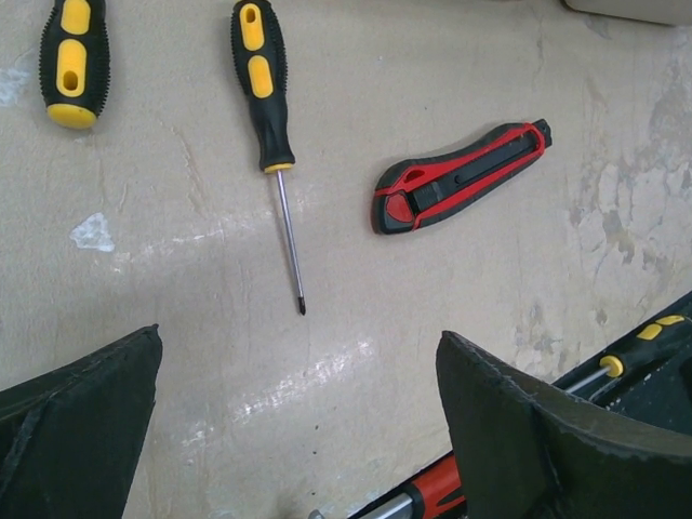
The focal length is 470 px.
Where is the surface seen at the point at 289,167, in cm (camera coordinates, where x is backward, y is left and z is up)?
(-23.1, 2.9, 4.6)

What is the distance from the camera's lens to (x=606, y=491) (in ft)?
0.206

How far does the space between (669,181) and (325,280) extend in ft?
1.181

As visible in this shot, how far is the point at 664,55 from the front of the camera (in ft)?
1.448

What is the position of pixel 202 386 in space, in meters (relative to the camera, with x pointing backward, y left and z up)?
(-0.215, 0.068, -0.060)

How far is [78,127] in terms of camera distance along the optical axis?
0.625 feet

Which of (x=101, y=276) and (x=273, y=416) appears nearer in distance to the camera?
(x=101, y=276)

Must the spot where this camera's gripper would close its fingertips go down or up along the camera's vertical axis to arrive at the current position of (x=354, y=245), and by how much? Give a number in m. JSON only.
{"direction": "up", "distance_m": 0.033}

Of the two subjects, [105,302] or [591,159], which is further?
[591,159]

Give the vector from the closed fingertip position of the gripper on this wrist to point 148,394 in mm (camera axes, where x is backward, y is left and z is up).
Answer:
(12, 44, -15)

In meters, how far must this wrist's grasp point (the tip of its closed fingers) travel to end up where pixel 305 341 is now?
0.097

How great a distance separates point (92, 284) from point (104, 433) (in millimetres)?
108

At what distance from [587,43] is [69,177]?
393 millimetres

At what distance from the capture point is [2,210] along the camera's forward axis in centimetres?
18.1

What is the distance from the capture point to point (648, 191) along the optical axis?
1.349 ft

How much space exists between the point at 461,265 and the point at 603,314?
0.149 metres

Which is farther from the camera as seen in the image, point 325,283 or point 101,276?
point 325,283

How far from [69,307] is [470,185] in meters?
0.225

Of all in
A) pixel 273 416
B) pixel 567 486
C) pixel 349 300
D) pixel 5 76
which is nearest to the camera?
pixel 567 486

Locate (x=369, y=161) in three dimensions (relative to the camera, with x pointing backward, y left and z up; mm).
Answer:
(-271, -13, 57)

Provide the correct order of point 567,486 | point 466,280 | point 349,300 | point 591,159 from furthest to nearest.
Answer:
point 591,159, point 466,280, point 349,300, point 567,486

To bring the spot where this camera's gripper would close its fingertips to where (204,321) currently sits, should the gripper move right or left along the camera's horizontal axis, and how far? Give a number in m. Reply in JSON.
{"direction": "left", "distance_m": 0.052}

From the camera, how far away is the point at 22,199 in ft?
0.607

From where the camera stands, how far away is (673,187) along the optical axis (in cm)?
43.1

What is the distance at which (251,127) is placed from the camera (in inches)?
9.33

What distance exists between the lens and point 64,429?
0.089 meters
